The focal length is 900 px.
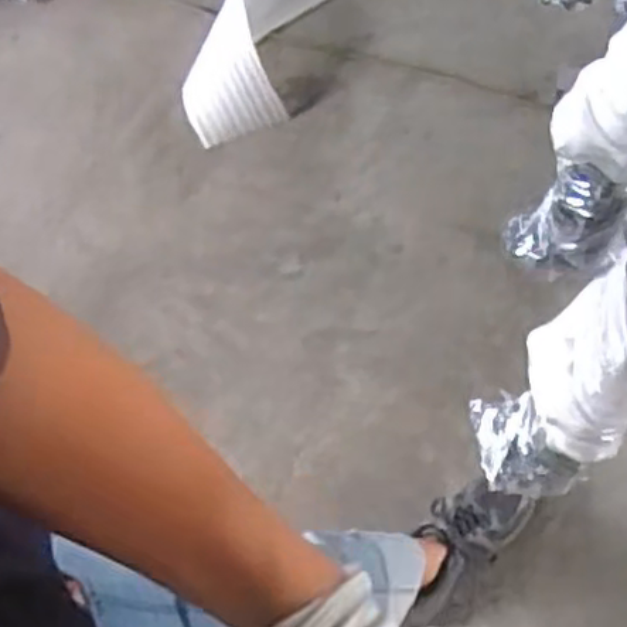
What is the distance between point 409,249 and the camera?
4.670 feet

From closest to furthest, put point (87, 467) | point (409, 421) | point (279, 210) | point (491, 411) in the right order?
point (87, 467)
point (491, 411)
point (409, 421)
point (279, 210)

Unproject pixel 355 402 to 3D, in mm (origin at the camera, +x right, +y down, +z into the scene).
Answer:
(66, 128, 1353)

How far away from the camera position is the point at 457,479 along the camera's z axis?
1.277 metres

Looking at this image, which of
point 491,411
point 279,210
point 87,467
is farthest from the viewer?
point 279,210

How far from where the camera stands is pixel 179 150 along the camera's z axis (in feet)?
5.198

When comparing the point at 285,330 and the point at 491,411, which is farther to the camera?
the point at 285,330

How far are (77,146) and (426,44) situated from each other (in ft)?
2.051

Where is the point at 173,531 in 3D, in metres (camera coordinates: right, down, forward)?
(-0.049, 0.079, 0.355)

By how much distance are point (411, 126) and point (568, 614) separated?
796 millimetres

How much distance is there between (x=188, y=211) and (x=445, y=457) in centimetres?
58.0

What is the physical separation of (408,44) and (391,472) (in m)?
0.740

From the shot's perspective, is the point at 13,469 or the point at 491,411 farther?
the point at 491,411

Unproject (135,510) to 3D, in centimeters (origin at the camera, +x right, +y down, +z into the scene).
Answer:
(-6.3, 7.1, 35.7)

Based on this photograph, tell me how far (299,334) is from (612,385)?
3.259 ft

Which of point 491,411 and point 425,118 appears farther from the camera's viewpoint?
point 425,118

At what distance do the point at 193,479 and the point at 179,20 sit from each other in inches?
57.51

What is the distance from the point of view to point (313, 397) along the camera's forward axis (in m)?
1.371

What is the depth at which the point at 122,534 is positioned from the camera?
35.9 centimetres

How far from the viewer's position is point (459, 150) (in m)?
1.478

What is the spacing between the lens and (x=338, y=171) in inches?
59.36

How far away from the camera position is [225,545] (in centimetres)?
35.2

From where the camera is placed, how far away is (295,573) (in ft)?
1.141
